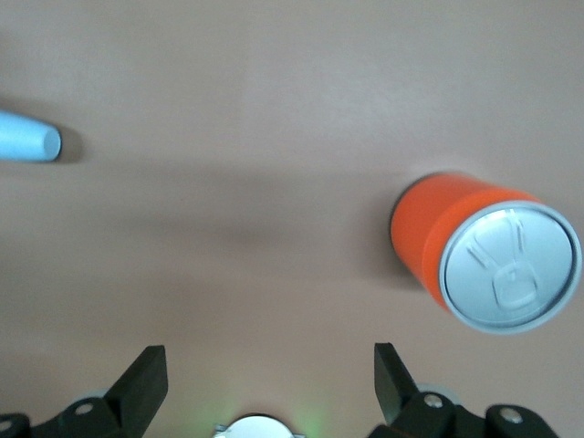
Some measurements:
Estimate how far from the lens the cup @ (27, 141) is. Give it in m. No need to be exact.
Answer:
approximately 0.53 m
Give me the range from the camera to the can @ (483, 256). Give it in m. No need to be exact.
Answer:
approximately 0.41 m
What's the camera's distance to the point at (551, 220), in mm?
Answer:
approximately 398 mm
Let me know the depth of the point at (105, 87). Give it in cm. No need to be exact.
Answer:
approximately 56 cm
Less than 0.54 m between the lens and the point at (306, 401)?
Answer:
no
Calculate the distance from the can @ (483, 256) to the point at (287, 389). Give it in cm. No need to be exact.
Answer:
approximately 47 cm
